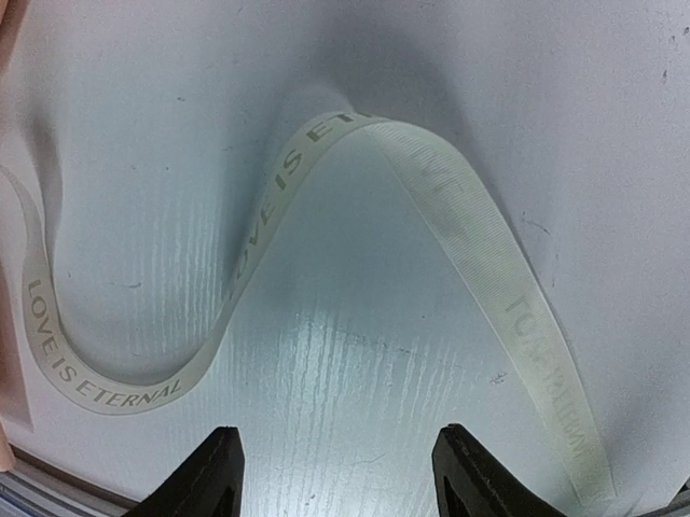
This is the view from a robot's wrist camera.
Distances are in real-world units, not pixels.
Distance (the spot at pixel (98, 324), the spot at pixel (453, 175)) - 16 centimetres.
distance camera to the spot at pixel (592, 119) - 11 centimetres.
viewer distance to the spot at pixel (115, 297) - 13 centimetres.
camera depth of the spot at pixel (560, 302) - 13 centimetres.
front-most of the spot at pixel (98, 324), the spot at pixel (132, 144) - The spot at pixel (132, 144).
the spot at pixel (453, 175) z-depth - 12 centimetres.
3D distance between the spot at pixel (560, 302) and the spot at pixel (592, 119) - 7 centimetres.
